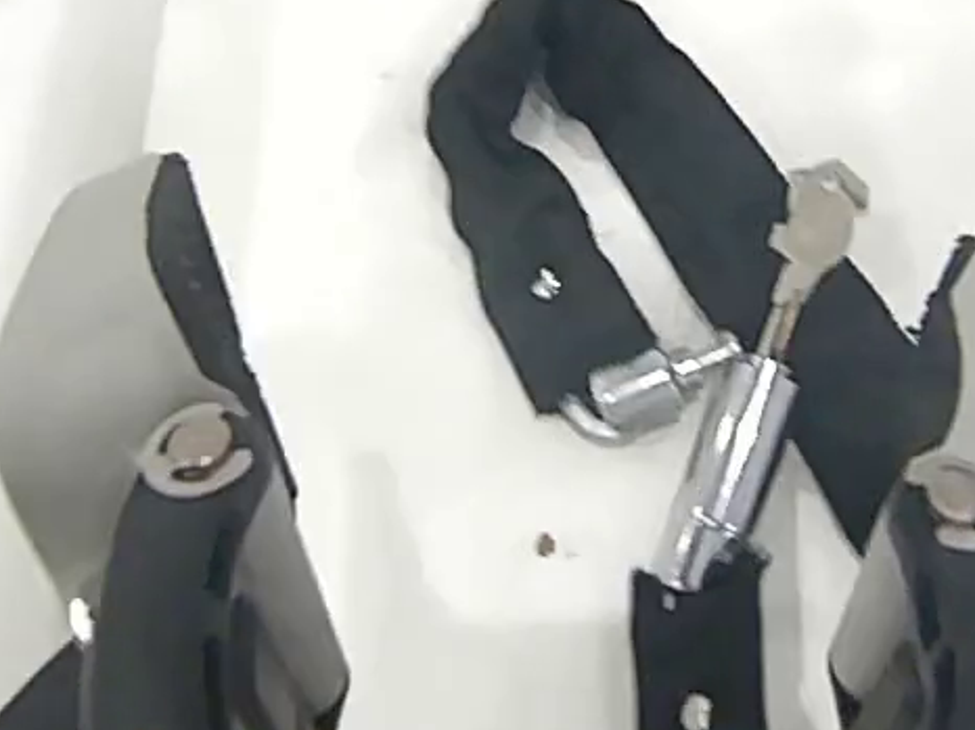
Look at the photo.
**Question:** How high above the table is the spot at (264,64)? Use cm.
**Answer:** About 0.0 centimeters.

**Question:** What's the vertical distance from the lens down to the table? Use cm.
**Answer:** About 22.6 centimeters.

